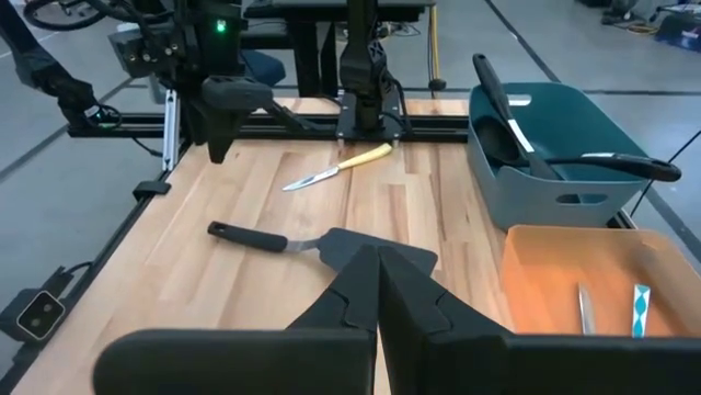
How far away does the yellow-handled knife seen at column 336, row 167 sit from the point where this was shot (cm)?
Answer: about 63.9 cm
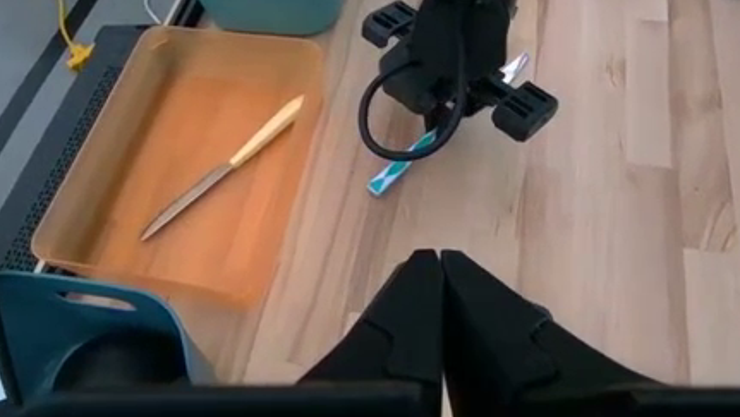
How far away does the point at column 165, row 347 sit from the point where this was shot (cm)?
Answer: about 41.6 cm
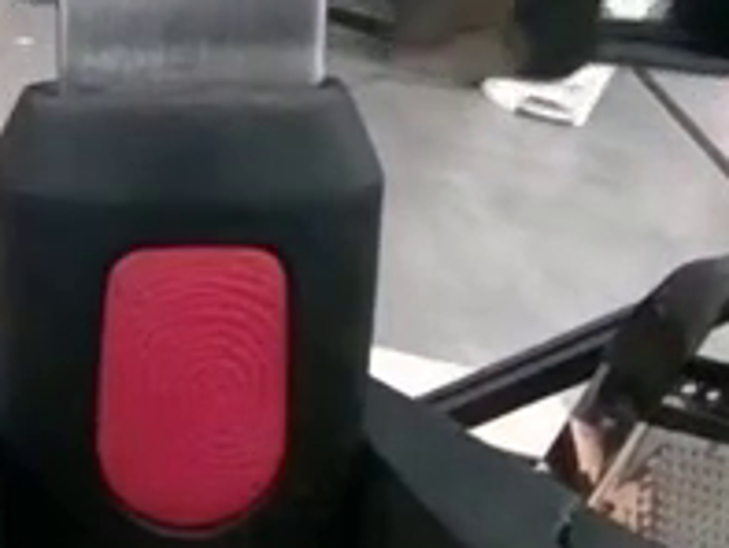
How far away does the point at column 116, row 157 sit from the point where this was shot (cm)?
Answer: about 7.4 cm
